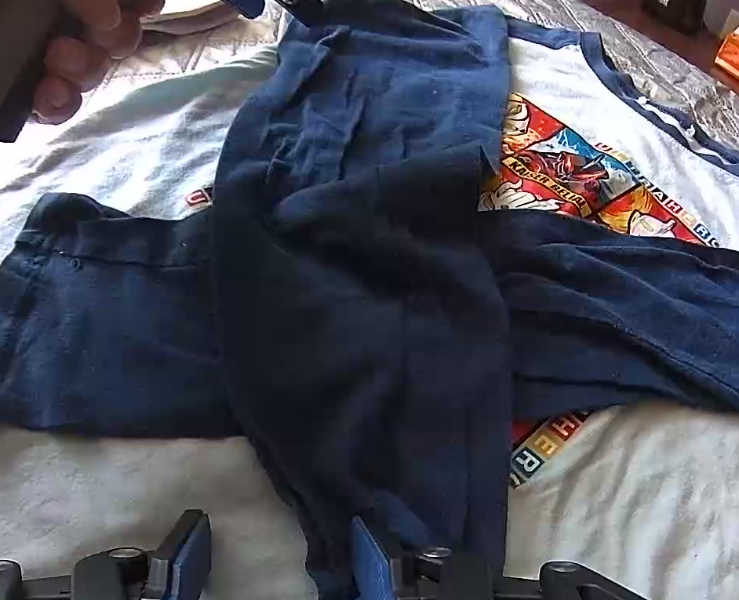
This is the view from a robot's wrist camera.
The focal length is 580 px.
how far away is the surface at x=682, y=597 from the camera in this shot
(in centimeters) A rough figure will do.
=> 15 centimeters
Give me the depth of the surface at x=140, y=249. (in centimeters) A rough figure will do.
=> 20 centimeters
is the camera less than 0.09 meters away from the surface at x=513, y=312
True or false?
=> false
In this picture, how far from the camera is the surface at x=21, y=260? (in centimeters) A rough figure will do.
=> 19 centimeters
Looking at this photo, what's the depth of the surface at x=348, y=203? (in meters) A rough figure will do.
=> 0.22 meters
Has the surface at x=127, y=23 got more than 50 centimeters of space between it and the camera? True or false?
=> false
